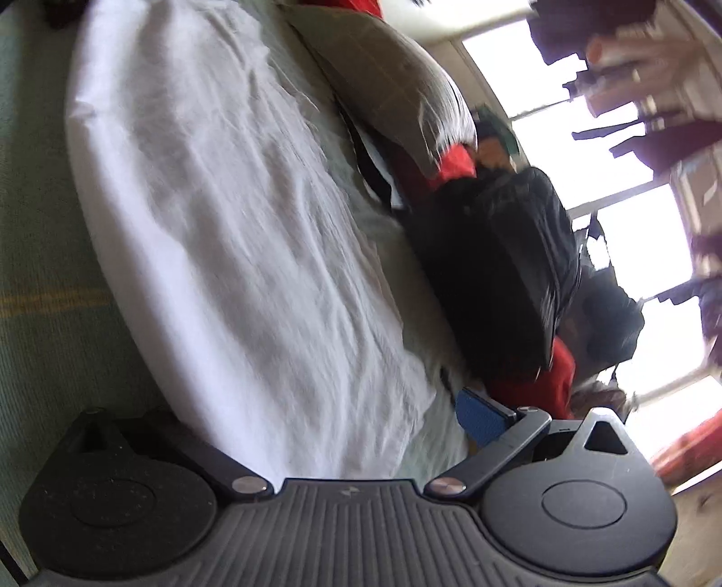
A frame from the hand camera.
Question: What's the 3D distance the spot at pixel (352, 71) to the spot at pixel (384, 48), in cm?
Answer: ~9.9 cm

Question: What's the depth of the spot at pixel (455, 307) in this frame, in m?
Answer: ~0.507 m

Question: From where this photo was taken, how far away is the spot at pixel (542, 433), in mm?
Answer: ~76 mm

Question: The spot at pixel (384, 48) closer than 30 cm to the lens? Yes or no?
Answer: no

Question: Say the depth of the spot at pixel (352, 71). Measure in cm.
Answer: ~46.9 cm

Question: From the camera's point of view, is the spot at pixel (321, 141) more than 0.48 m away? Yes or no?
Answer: no

